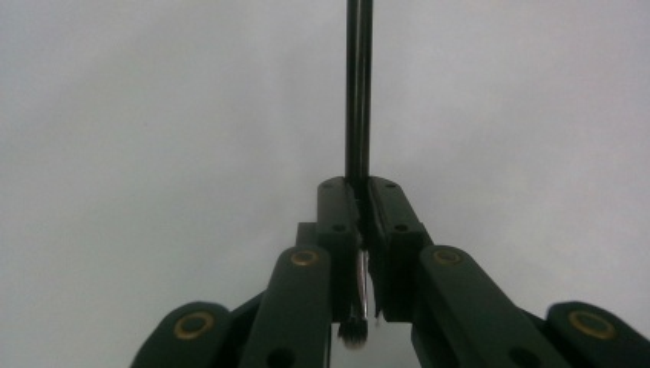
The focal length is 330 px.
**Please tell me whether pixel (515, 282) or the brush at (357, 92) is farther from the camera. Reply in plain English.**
In this photo, of pixel (515, 282) and the brush at (357, 92), the more distant one is pixel (515, 282).

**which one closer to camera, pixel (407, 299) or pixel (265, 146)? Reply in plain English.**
Comparing pixel (407, 299) with pixel (265, 146), the nearer to the camera is pixel (407, 299).

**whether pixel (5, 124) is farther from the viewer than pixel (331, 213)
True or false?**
true

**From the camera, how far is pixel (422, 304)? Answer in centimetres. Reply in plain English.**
The z-distance from the camera to pixel (422, 304) is 7.3 cm.

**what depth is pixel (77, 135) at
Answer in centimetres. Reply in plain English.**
The z-distance from the camera to pixel (77, 135) is 13.2 cm.

